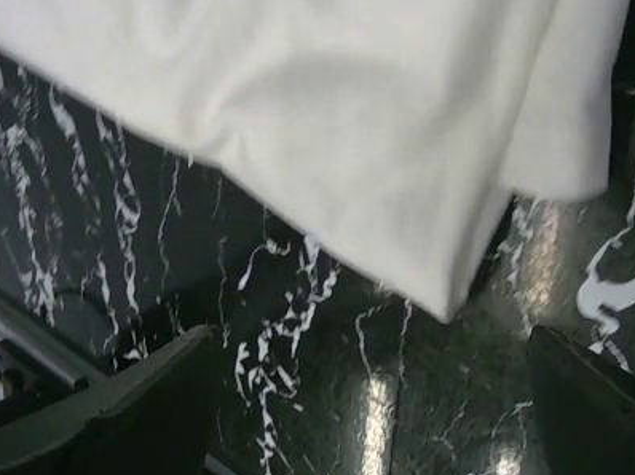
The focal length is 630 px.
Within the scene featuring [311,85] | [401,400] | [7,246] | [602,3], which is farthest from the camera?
[7,246]

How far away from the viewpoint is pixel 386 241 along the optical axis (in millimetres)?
223

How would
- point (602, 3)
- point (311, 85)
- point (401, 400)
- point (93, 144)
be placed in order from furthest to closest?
point (93, 144) → point (401, 400) → point (311, 85) → point (602, 3)

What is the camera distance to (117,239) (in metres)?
0.407

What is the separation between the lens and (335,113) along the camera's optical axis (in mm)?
220

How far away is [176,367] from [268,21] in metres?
0.146

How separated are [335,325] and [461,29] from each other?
151mm

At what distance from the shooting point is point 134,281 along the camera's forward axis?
40.6 centimetres

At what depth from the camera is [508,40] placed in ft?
0.581

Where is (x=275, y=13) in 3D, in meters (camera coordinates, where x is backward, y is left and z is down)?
(-0.223, 0.014, -0.078)

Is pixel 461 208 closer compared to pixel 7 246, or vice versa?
pixel 461 208

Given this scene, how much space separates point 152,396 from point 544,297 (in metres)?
0.147

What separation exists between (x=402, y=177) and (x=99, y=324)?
1.043 feet

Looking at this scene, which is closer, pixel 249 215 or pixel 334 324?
pixel 334 324

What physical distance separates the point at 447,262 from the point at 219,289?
16.4 cm

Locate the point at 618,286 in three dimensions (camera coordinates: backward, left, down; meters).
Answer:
(-0.190, -0.096, 0.015)

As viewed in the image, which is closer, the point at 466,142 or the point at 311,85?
the point at 466,142

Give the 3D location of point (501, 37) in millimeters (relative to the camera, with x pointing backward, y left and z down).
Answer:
(-178, -53, -58)

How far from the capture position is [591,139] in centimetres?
17.4

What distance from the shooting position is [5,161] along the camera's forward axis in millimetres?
492

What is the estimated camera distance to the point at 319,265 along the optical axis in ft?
0.929

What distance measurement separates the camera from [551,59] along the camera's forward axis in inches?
6.76

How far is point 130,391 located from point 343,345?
18.9cm
